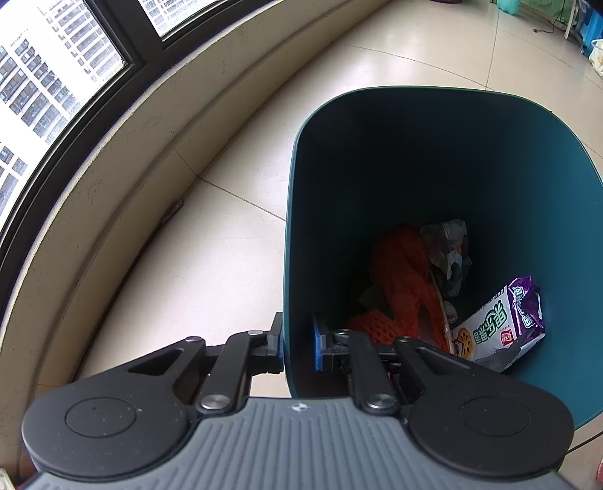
Operator: How far would I have to move to get from the low beige ledge at (124, 158) to pixel (259, 104) in a straight line? Answer in metres.
Robot: 0.342
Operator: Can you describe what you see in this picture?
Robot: My gripper is at the rim of a dark teal bin holding an orange-red item and some crumpled wrappers, on a pale tiled floor beside a curved ledge and a window.
Operator: How far is pixel (259, 104) from me, looking through this camera? Answer in metres.
Robot: 0.587
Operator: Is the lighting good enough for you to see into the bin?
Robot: Yes, daylight makes the contents visible, though parts of the inside are in shadow.
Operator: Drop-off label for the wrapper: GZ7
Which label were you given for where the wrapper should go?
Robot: The wrapper should go to GZ7.
Operator: Does the low beige ledge at (124, 158) or pixel (144, 298) sit farther from the camera?
Robot: pixel (144, 298)
Operator: How far is pixel (278, 385) from where the picture was taken? Answer in metres.
Robot: 0.370
